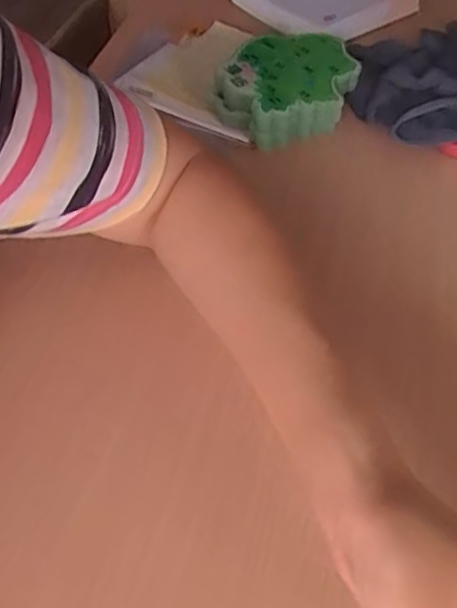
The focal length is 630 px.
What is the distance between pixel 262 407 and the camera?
0.957 ft

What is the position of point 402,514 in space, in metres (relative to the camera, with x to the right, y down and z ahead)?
(0.056, 0.068, 0.202)

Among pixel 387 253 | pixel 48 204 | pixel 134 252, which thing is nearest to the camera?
pixel 48 204

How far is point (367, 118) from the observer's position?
1.570 feet

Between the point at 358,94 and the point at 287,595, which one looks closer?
the point at 287,595

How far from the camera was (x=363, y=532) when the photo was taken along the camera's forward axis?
0.656ft

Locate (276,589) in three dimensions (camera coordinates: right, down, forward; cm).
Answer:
(2.1, 12.1, 27.0)

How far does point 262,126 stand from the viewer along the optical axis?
44.5 centimetres

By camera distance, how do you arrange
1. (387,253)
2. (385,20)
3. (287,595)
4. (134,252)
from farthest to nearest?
(385,20)
(387,253)
(134,252)
(287,595)

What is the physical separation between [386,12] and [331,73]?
145 mm

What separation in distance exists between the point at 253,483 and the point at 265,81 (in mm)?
300

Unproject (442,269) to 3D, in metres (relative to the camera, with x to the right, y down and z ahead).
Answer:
(0.147, -0.024, 0.425)

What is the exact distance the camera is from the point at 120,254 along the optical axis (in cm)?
37.2

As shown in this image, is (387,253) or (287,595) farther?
(387,253)

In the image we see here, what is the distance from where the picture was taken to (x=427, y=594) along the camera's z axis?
0.187 meters

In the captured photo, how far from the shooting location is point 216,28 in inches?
21.50

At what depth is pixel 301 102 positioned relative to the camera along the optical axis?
0.448m

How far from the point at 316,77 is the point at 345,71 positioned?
0.023 m

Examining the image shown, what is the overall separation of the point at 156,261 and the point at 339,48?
0.241 m

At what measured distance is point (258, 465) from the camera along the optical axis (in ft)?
0.932

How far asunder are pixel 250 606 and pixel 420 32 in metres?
0.452

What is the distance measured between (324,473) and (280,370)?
6.2cm

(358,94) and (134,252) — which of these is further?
(358,94)
